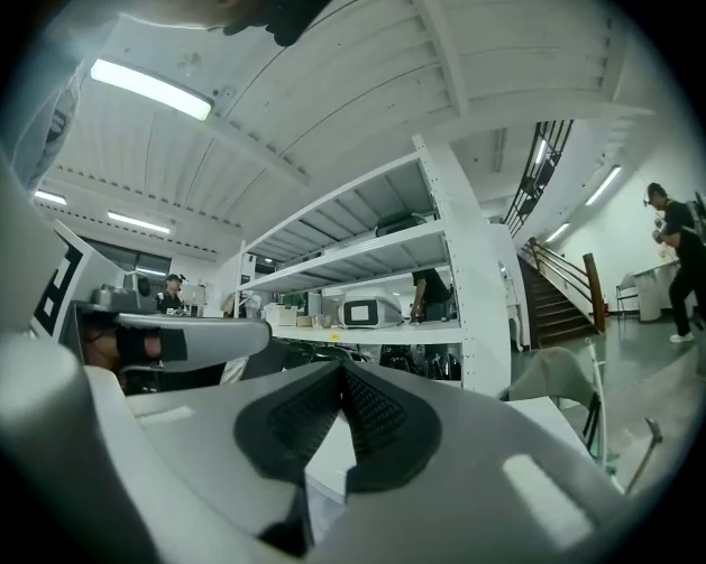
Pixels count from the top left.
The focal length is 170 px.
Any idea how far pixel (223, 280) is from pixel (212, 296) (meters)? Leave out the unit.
0.60
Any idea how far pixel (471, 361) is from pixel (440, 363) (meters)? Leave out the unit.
0.88
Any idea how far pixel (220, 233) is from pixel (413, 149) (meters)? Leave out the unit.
3.62
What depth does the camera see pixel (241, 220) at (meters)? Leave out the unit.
2.66
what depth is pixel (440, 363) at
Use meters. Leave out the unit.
1.21
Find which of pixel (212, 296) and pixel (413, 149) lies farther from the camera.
pixel (212, 296)
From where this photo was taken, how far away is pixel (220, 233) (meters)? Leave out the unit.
2.82
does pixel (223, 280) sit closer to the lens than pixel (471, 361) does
No.
